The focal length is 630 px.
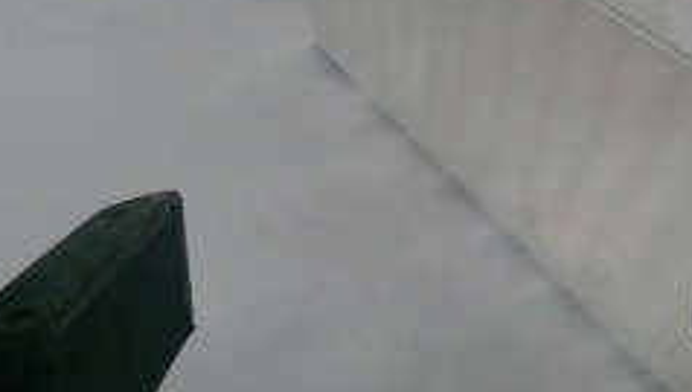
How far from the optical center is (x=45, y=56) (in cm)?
26.1

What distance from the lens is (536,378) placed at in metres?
0.173

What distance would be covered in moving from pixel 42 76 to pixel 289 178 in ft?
0.367

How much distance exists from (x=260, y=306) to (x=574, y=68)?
10.9 cm

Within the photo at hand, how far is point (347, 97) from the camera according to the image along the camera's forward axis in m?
0.248

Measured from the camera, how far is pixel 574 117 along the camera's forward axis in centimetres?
15.0

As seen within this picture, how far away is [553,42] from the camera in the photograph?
0.474ft

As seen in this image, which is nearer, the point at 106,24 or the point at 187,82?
the point at 187,82

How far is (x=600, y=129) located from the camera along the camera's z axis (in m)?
0.144

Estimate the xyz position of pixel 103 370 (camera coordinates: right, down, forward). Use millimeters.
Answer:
(-27, 20, 72)

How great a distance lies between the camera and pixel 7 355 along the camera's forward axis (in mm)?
63

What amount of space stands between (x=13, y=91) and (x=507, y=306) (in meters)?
0.198

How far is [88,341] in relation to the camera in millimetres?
69

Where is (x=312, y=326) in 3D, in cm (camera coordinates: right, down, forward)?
(-0.9, 3.7, 18.2)

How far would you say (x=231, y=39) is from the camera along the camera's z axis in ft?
0.891

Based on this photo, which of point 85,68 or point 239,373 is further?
point 85,68

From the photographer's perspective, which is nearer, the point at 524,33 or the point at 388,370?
the point at 524,33

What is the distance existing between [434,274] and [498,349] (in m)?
0.030

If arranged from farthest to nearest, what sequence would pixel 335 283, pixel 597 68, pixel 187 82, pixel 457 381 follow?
pixel 187 82, pixel 335 283, pixel 457 381, pixel 597 68

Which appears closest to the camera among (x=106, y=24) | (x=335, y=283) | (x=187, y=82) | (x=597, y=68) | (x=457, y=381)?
(x=597, y=68)

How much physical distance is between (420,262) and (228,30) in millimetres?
142

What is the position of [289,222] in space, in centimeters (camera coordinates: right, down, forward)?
(-1.8, 0.8, 20.7)

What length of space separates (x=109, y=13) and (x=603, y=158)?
225mm
